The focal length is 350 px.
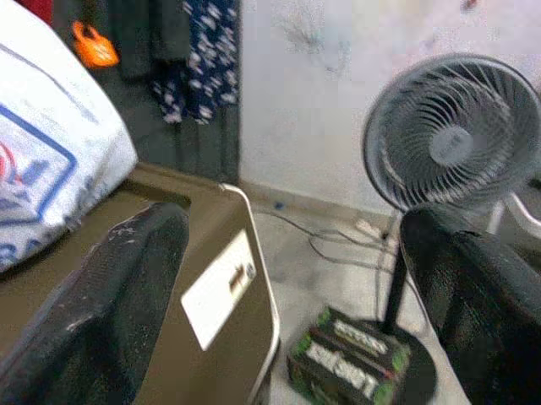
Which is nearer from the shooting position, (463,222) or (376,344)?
(463,222)

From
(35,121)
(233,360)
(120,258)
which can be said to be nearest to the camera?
(120,258)

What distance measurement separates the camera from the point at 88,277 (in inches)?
2.43

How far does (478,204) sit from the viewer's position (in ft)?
1.839

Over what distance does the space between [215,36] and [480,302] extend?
1.086m

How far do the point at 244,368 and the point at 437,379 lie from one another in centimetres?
77.5

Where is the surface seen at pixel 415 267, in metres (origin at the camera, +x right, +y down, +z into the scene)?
(0.038, 0.018, 0.093)

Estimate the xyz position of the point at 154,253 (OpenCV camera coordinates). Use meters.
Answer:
(-0.026, 0.011, 0.076)

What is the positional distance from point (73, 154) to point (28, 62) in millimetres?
74

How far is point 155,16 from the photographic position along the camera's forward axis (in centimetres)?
74.4

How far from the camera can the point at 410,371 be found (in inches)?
35.35

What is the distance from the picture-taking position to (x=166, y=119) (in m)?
0.932

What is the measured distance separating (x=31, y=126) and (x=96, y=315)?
245 millimetres

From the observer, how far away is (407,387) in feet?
2.837

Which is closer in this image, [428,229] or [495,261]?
[495,261]

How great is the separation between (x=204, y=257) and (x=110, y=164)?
4.96 inches

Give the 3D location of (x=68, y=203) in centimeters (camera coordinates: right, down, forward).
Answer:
(-15.4, 0.2, 25.7)

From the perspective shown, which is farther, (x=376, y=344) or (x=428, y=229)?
(x=376, y=344)

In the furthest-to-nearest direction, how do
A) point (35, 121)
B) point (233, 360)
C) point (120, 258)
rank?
point (233, 360)
point (35, 121)
point (120, 258)

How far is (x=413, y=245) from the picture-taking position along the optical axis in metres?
0.095

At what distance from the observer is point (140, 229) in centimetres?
7.5

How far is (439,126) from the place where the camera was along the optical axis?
1.764 feet

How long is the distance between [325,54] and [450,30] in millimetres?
400
